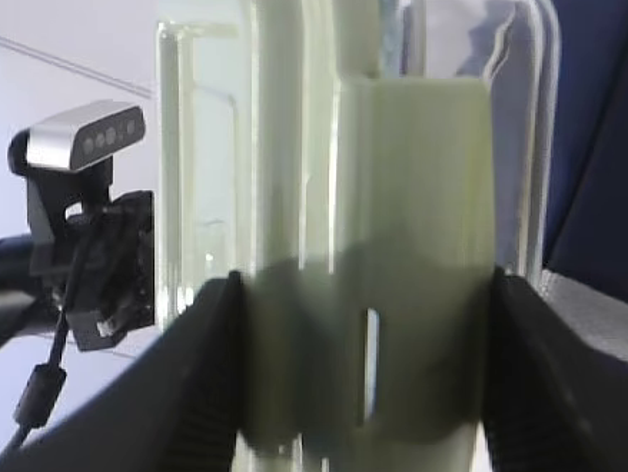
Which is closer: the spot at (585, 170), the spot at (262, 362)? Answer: spot at (262, 362)
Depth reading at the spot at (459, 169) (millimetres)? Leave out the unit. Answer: 98
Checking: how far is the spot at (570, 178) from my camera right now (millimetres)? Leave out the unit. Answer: 230
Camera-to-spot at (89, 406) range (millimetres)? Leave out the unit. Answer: 82
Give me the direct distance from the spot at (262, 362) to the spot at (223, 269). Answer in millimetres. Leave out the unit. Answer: 25
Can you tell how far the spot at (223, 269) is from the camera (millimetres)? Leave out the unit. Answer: 130
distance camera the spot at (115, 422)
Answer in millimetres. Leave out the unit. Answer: 78
